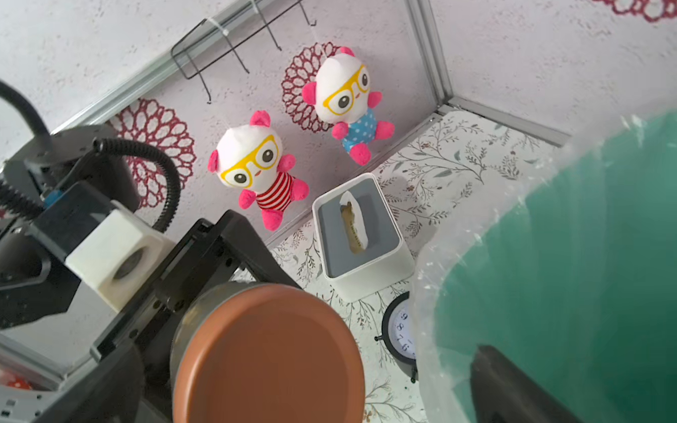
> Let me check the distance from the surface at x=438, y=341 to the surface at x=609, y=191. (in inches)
5.3 inches
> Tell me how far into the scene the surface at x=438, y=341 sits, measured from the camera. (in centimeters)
17.3 centimeters
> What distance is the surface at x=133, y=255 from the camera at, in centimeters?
15.7 centimeters
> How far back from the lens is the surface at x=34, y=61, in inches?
17.8 inches
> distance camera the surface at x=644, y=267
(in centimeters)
24.0 centimeters
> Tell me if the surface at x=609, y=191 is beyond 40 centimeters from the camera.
No
